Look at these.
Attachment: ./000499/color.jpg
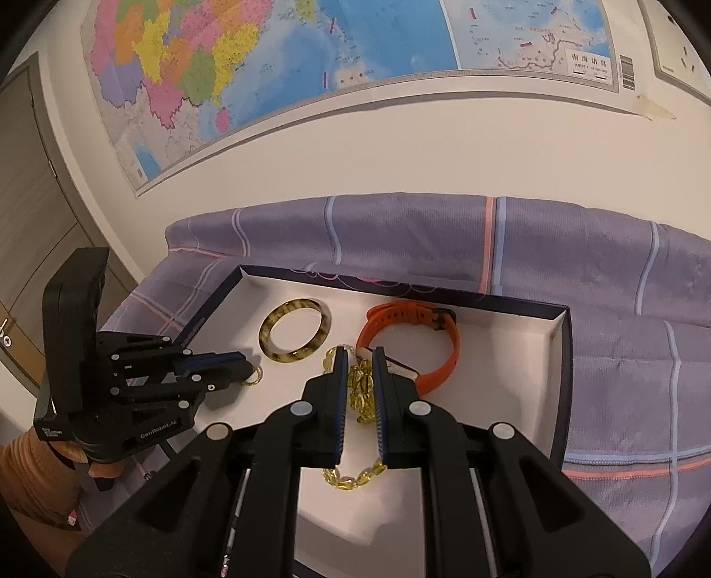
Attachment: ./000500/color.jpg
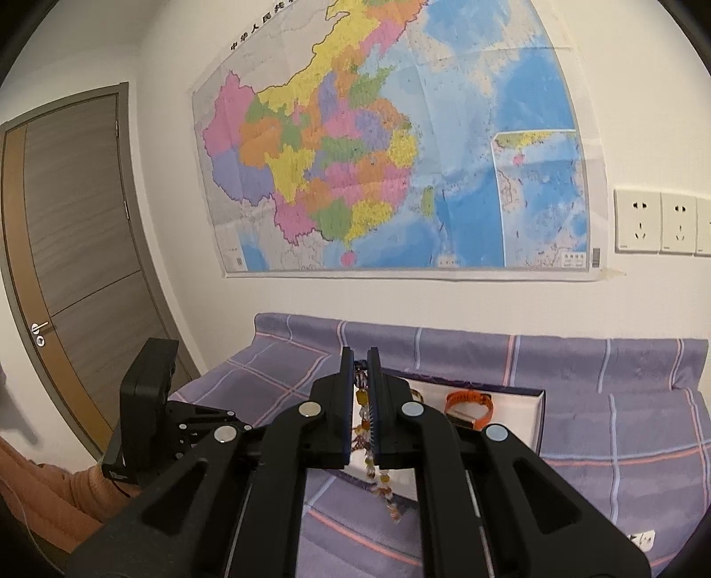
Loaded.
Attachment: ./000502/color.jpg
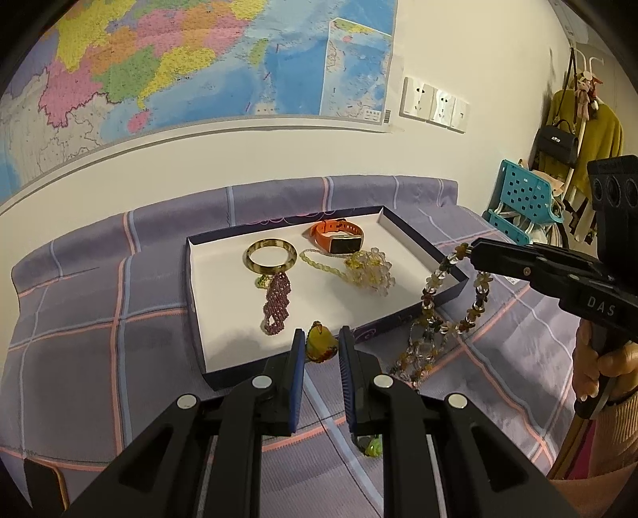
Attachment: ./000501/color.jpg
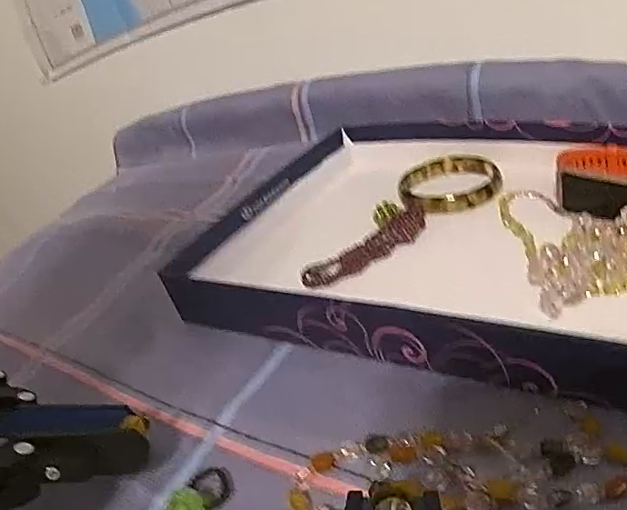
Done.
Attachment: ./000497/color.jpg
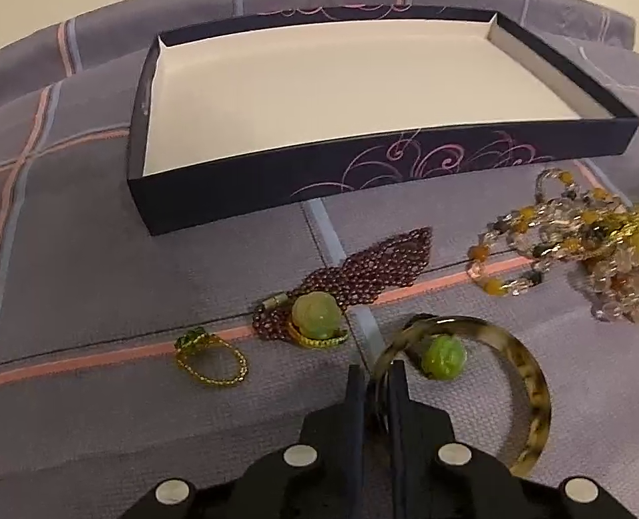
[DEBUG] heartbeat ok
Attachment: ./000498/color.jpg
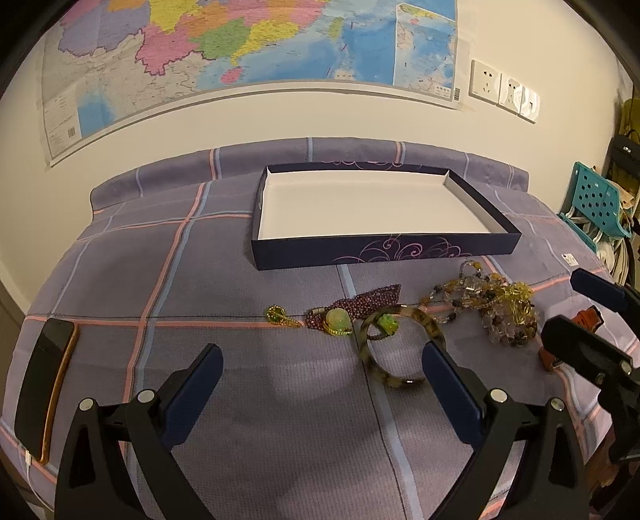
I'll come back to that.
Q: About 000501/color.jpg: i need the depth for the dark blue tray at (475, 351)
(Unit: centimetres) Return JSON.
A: {"result_cm": 18.6}
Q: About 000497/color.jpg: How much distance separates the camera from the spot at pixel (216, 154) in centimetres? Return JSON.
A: {"result_cm": 20.6}
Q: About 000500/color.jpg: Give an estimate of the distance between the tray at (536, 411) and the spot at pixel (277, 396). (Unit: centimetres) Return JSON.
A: {"result_cm": 41.4}
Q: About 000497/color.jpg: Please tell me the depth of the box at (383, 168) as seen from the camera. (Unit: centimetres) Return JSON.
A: {"result_cm": 18.1}
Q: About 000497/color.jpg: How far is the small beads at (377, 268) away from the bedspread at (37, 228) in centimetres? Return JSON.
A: {"result_cm": 17.4}
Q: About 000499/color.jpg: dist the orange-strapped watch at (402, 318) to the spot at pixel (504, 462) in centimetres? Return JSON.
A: {"result_cm": 14.3}
